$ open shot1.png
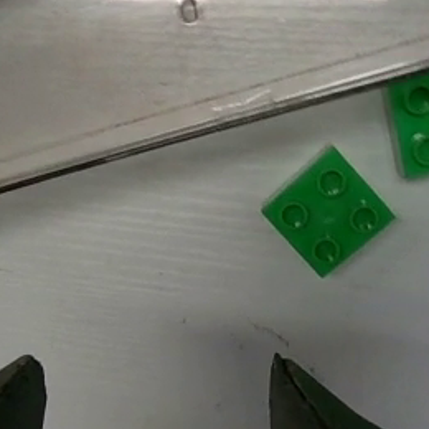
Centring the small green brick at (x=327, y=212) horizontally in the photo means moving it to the left.
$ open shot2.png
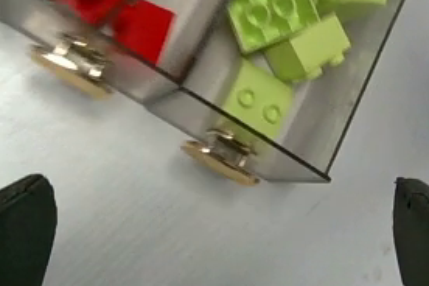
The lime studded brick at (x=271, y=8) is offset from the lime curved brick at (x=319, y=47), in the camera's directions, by 1.0 inches left, 0.8 inches up and 0.1 inches forward.
